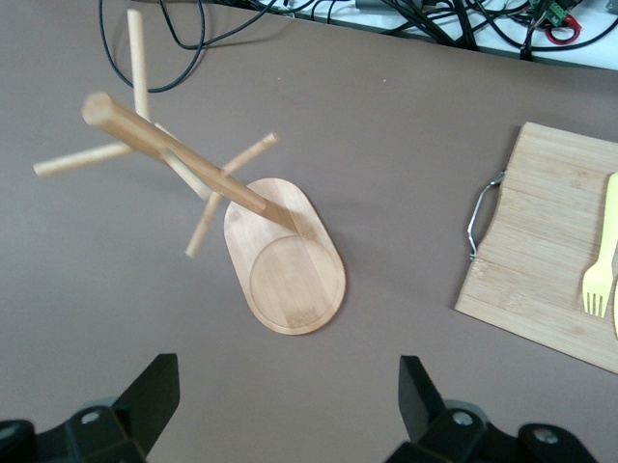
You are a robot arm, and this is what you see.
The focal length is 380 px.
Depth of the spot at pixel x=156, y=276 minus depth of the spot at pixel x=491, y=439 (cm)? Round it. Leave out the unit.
45
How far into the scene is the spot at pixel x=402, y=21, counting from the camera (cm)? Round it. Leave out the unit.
52
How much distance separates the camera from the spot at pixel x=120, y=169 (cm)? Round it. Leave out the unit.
60
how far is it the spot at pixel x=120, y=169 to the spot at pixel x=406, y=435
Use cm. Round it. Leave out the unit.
57
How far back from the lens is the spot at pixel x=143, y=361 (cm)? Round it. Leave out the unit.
54
